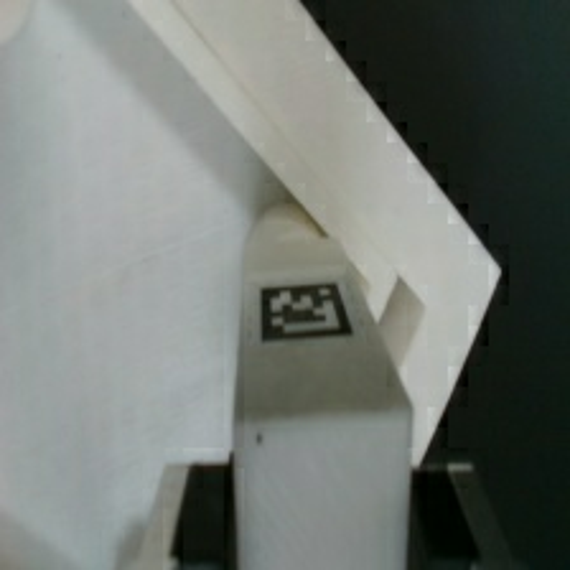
What depth does the camera see point (426, 243) at in centimeters? Round it. Return JSON.
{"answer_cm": 14}
What is the depth value of point (243, 85) in centimeters? Round it. Return JSON.
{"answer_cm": 12}
What's the z-distance of point (403, 293) from the camera in centimeters? Round it. Return JSON.
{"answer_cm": 15}
Under 30 cm from the camera, point (421, 156)? Return JSON.
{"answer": true}
Camera-to-point (19, 339) range in centimeters? Round it. Return JSON.
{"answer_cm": 15}
